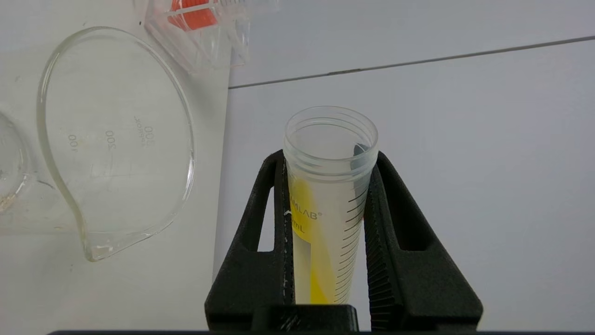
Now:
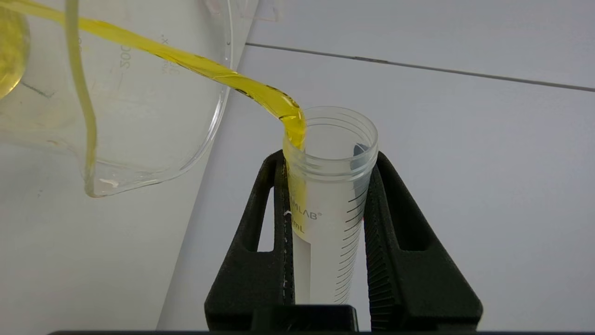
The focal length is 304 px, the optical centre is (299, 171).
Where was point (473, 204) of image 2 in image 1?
[480, 184]
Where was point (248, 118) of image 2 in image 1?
[245, 156]
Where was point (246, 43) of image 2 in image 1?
[229, 87]
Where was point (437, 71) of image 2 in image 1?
[411, 65]
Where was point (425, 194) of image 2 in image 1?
[429, 186]
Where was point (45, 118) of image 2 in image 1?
[50, 211]
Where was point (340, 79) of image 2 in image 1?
[320, 98]
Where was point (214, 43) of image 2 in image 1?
[195, 99]
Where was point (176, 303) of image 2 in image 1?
out of view
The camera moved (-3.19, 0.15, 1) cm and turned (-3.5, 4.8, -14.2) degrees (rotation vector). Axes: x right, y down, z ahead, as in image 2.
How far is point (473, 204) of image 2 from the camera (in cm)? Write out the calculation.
In image 1: (480, 184)
Lens distortion: small
With the camera's turn undone = (480, 184) rotated by (3.5, -4.8, 14.2) degrees = (441, 204)
Shift in x = 441 − 473 = -32 px
Pixels from centre = 441 − 299 = 142 px
Depth = (focal length × move right − pixels from centre × move ahead) ÷ shift = (304 × (-3.19) − 142 × 1) ÷ (-32) = (-969.76 − 142) ÷ (-32) = -1111.76 ÷ (-32) = 34.7 cm
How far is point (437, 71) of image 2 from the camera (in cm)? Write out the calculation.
In image 1: (411, 65)
Lens distortion: small
With the camera's turn undone = (411, 65) rotated by (3.5, -4.8, 14.2) degrees = (409, 75)
Shift in x = 409 − 437 = -28 px
Pixels from centre = 409 − 299 = 110 px
Depth = (focal length × move right − pixels from centre × move ahead) ÷ shift = (304 × (-3.19) − 110 × 1) ÷ (-28) = (-969.76 − 110) ÷ (-28) = -1079.76 ÷ (-28) = 38.6 cm
